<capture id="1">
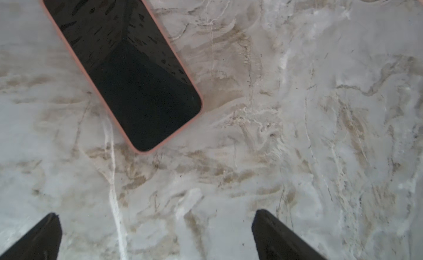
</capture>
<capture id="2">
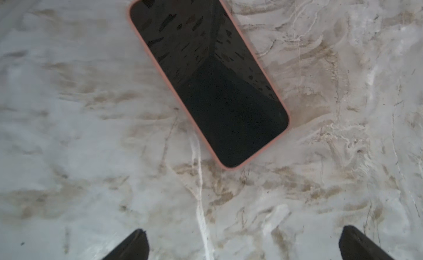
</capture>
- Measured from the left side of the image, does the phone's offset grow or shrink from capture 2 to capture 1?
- shrink
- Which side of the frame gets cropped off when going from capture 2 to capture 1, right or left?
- left
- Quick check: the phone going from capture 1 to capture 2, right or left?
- right
